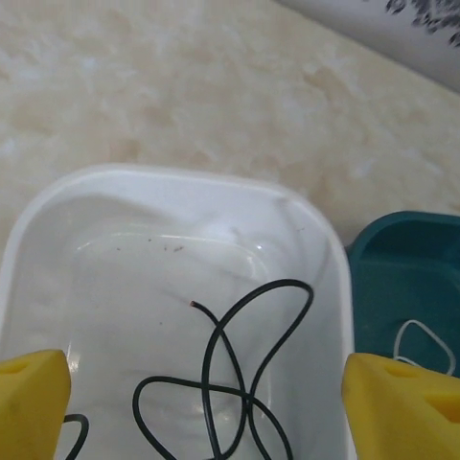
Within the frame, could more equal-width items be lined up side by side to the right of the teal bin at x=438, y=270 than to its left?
No.
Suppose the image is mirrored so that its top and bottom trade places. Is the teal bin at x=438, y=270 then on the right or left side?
Right.
